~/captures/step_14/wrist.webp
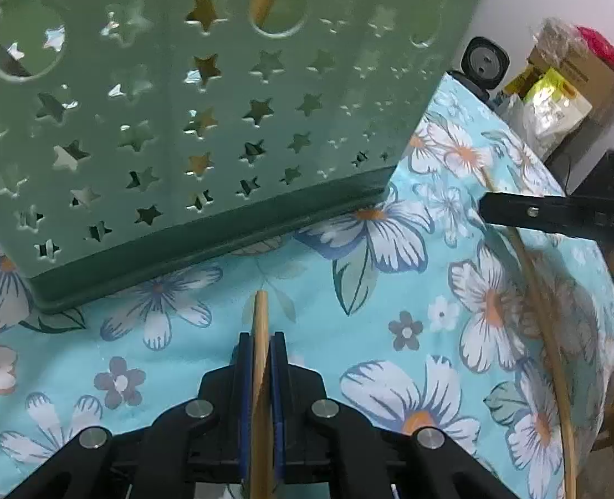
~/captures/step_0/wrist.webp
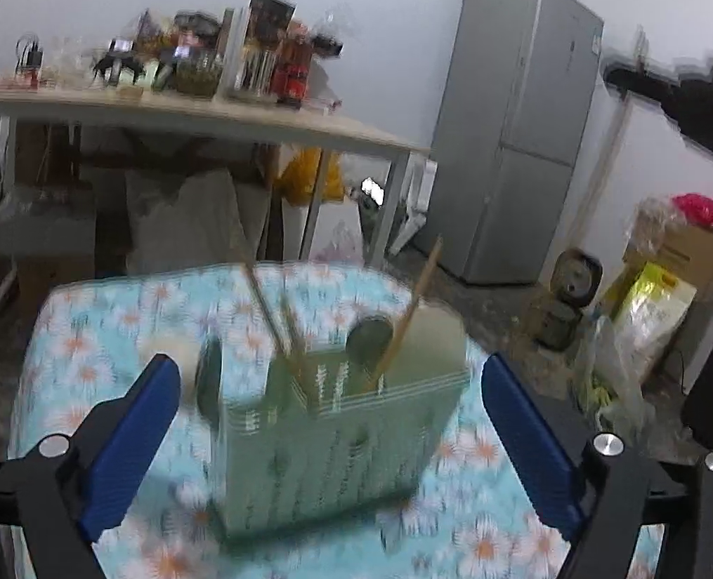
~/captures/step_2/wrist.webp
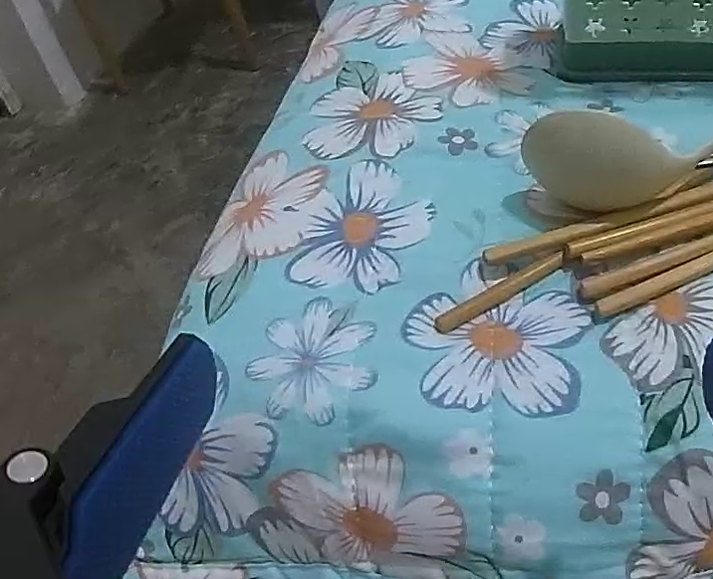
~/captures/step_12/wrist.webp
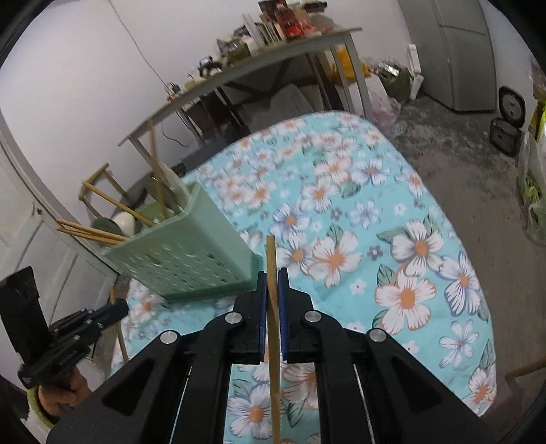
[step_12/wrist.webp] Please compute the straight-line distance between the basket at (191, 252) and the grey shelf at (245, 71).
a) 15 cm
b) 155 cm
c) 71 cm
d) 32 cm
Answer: c) 71 cm
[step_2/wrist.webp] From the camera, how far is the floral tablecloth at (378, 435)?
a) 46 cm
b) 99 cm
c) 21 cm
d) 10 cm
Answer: c) 21 cm
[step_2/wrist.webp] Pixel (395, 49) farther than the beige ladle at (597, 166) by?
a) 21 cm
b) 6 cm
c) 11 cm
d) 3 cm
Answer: c) 11 cm
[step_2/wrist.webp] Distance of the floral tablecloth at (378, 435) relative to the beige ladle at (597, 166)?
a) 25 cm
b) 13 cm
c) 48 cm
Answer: b) 13 cm
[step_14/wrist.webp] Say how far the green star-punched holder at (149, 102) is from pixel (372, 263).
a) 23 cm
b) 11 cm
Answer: b) 11 cm
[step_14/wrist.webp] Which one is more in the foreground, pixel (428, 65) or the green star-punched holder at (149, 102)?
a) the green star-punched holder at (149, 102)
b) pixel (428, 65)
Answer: a) the green star-punched holder at (149, 102)
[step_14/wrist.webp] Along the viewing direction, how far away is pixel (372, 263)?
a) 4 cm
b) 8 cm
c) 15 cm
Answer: c) 15 cm
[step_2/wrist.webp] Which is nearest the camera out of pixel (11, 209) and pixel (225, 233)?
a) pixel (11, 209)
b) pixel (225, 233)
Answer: b) pixel (225, 233)
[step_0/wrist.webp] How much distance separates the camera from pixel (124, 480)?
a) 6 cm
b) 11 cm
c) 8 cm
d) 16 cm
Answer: c) 8 cm
